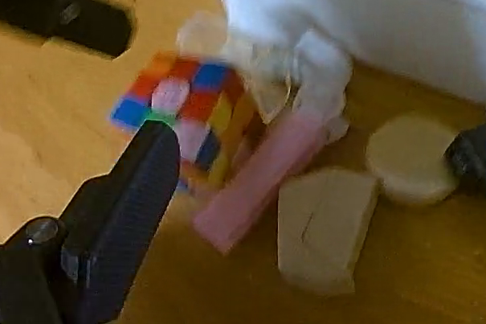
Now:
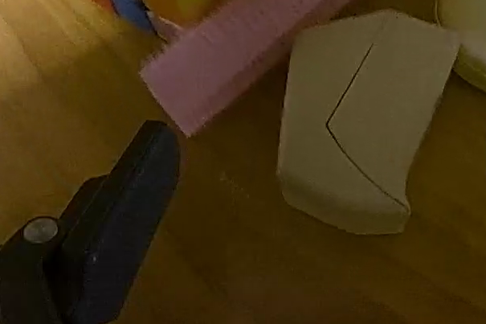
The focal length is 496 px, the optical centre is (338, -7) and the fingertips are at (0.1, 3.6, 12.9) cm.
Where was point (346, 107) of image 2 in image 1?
[313, 225]
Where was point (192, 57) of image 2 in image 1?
[220, 208]
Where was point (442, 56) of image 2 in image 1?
[367, 190]
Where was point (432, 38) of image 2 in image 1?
[360, 180]
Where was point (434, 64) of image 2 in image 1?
[363, 195]
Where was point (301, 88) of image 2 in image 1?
[286, 220]
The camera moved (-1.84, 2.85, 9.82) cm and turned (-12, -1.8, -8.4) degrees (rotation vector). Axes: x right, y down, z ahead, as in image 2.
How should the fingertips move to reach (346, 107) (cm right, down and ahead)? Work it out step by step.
Match in image 1: (313, 225)
Lens distortion: too large to triangulate
Estimated depth ≈ 12.0 cm
Right of the camera = (x - centre x) · depth / focal length = (346 - 338) · 12.0 / 496 = 0.2 cm
Down from the camera = (y - centre y) · depth / focal length = (107 - (-7)) · 12.0 / 496 = 2.8 cm
From the fingertips = (right, down, depth) - fingertips = (0.2, 2.8, 12.0) - (0.1, 3.6, 12.9) = (0.1, -0.8, -0.9) cm
Would the fingertips close on that exact spot? maybe
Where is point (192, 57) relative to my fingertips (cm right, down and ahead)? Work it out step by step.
Match in image 1: (220, 208)
Lens distortion: too large to triangulate
Estimated depth ≈ 13.6 cm
Right of the camera ≈ -4.2 cm
Down from the camera ≈ 1.8 cm
From the fingertips = (right, down, depth) - fingertips = (-4.2, 1.8, 13.6) - (0.1, 3.6, 12.9) = (-4.3, -1.8, 0.7) cm
Would the fingertips close on that exact spot? maybe
